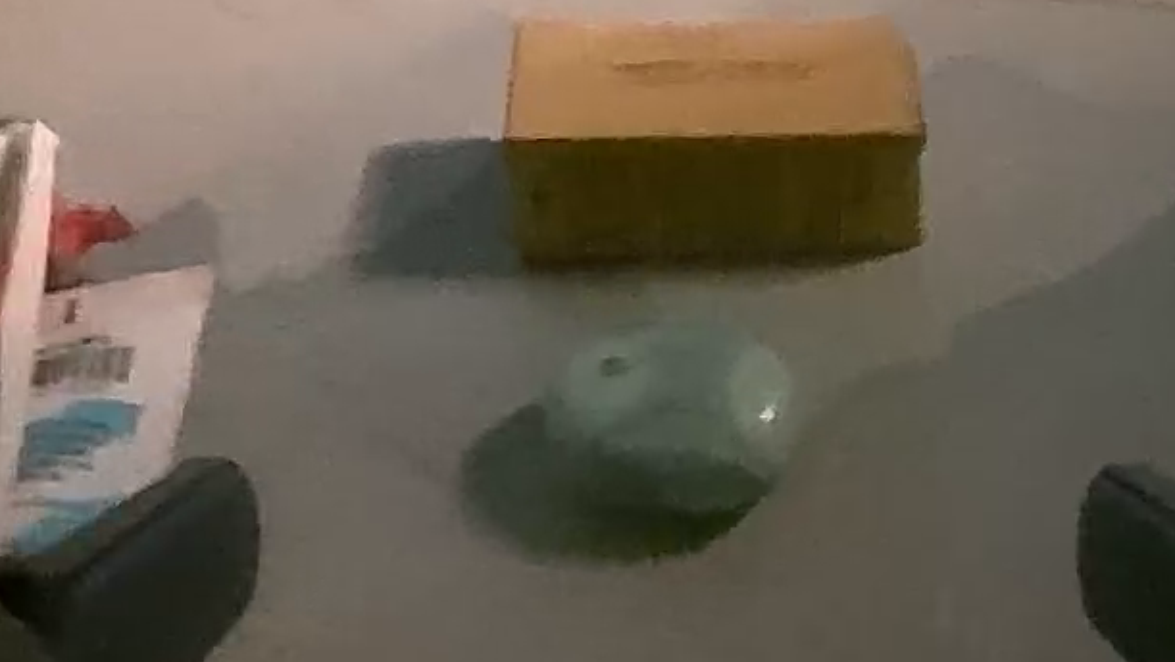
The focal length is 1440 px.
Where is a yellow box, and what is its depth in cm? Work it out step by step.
Location: (722, 137)
Edges: (504, 143), (923, 141)
Span in the image = √((923 - 504)² + (143 - 141)²) = 419 px
True span ≈ 6.9 cm
Distance from the camera = focal length × true span / span in the image = 1440 × 6.9 / 419 = 23.7 cm
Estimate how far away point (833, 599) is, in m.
0.21
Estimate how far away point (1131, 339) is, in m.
0.24
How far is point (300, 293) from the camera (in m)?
0.25
